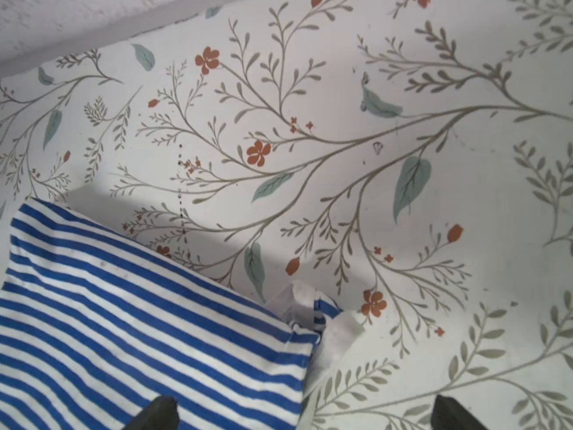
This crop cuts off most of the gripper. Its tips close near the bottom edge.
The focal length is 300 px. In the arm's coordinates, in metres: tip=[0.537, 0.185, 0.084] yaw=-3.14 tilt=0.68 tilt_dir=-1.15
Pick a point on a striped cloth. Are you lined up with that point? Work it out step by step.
Striped cloth: at (107, 328)
Where the gripper would land if lowered vertically: (344, 371)
Offset right in the image ≈ -0.129 m
Offset up in the image ≈ 0.017 m
Image right, in the arm's axes = (cos(yaw), sin(yaw)) = (cos(-3.14), sin(-3.14)) = (-1.000, -0.002)
Image up, in the arm's axes = (-sin(yaw), cos(yaw)) = (0.002, -1.000)
Move = offset right * image right + offset up * image up = -0.129 * (-1.000, -0.002) + 0.017 * (0.002, -1.000) = (0.129, -0.017) m
New position = tip + move = (0.537, 0.185) + (0.129, -0.017) = (0.666, 0.168) m
Distance to move = sqrt(0.129^2 + (-0.017)^2) = 0.130 m
Lined up (within 0.02 m)? 0.130 >= 0.02, so no
